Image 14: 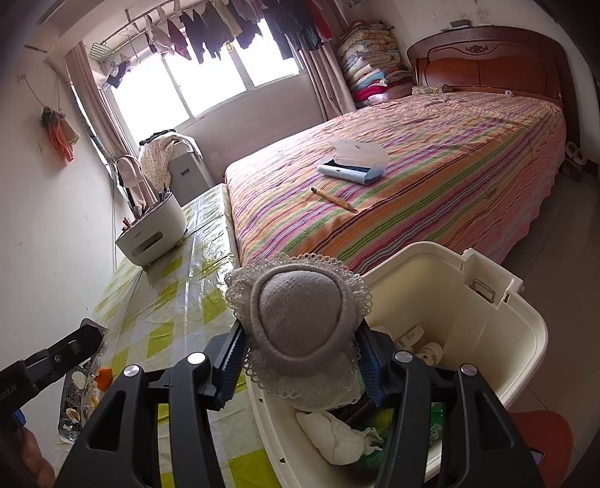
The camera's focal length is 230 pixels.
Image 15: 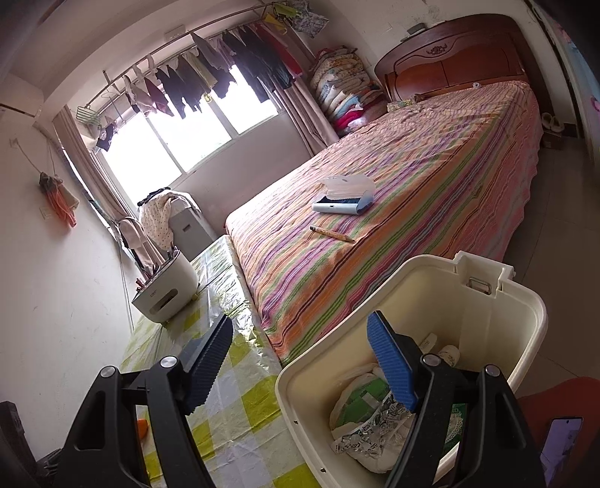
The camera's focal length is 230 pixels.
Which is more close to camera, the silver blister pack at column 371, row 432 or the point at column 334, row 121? Going with the silver blister pack at column 371, row 432.
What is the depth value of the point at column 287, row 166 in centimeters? It's roughly 276.3cm from the lens.
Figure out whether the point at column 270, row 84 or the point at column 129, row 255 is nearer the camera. It looks like the point at column 129, row 255 is nearer.
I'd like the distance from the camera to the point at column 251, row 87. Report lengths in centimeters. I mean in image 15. It's roughly 204.1cm from the lens.
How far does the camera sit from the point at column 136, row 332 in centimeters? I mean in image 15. Around 68.8cm.
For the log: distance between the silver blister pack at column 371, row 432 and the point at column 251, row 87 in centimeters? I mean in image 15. Roughly 284.5cm.
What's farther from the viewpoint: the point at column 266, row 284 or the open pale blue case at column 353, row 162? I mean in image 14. My answer is the open pale blue case at column 353, row 162.
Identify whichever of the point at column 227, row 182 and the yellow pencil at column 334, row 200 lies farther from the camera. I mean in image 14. The point at column 227, row 182 is farther.
